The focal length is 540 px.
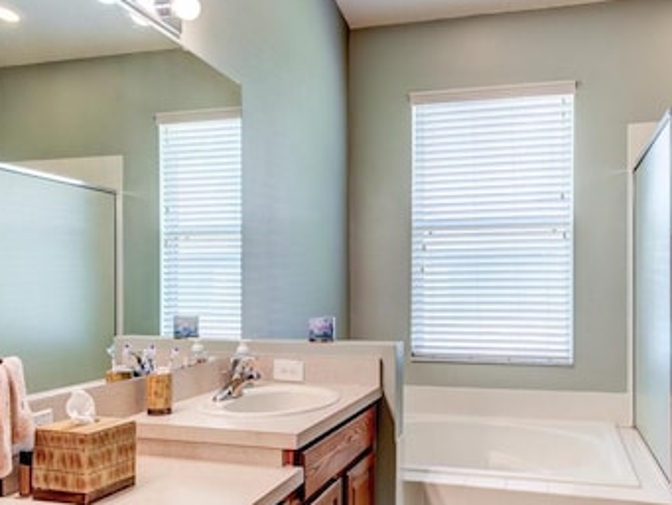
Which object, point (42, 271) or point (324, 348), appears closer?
point (42, 271)

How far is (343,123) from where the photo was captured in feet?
10.9

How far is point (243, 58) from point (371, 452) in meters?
1.64

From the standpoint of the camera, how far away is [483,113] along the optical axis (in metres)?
3.08

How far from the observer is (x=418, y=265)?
10.4 ft

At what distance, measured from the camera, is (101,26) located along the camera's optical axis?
1.69 m

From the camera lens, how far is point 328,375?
2030mm

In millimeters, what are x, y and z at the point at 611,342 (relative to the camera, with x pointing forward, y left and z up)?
(2737, -1505, -489)

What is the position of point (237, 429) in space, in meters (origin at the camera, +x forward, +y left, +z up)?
(1.44, 0.25, -0.46)

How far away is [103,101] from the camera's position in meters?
1.60

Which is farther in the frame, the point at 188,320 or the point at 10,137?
the point at 188,320

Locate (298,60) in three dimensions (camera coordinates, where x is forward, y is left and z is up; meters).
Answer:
(2.77, 0.16, 0.94)

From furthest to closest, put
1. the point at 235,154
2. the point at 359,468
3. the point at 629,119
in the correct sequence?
the point at 629,119 > the point at 235,154 > the point at 359,468

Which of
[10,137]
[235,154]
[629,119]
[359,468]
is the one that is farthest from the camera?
[629,119]

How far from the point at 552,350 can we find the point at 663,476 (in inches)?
39.2

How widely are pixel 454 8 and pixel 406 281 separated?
157cm

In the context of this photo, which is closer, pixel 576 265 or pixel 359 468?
pixel 359 468

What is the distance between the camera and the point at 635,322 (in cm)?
265

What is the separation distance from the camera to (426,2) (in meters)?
3.06

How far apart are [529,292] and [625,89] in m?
1.22

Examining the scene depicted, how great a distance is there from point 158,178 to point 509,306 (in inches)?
78.7

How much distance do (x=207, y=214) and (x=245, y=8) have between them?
3.13ft

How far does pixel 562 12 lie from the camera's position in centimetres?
294
